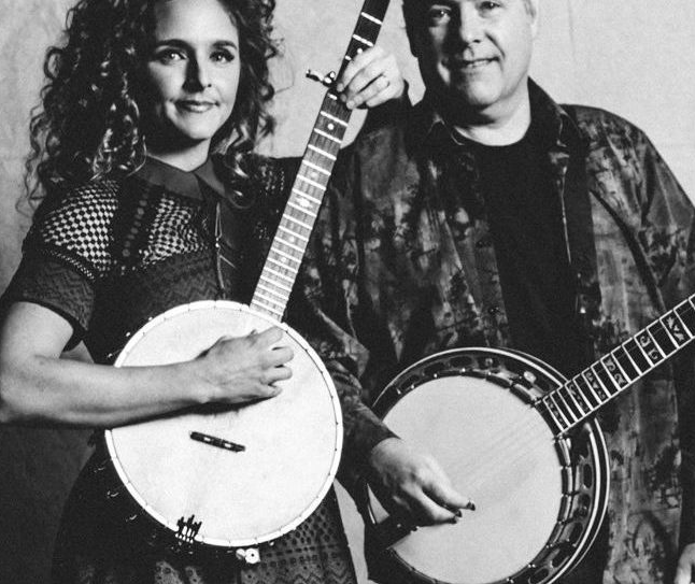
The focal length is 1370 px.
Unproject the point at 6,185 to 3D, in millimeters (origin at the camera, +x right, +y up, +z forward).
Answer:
(-824, 258, 3386)

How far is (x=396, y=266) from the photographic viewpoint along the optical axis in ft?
7.30

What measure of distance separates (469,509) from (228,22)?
886mm

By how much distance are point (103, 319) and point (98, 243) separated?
123 millimetres

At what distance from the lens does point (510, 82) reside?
7.23ft

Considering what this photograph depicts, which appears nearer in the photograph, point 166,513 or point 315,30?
point 166,513

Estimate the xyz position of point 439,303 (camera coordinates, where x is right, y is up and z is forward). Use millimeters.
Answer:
(148, -19, 2196)

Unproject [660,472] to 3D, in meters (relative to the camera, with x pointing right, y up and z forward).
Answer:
(0.51, -0.29, 2.19)

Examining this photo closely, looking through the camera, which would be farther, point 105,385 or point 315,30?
point 315,30

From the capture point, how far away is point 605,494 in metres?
2.11

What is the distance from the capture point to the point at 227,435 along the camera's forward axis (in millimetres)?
2053

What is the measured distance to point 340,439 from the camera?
80.9 inches

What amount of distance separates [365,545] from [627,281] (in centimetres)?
60

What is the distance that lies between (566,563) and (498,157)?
26.1 inches

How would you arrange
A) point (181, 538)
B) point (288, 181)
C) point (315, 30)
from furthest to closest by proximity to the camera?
1. point (315, 30)
2. point (288, 181)
3. point (181, 538)

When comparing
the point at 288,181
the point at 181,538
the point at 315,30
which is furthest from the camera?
the point at 315,30

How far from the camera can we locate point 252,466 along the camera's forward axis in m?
2.04

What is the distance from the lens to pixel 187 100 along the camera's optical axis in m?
2.19

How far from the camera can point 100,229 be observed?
210cm

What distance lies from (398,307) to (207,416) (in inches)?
14.8

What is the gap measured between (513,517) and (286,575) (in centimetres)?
36

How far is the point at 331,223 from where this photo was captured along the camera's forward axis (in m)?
2.24

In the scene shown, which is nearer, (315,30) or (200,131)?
(200,131)
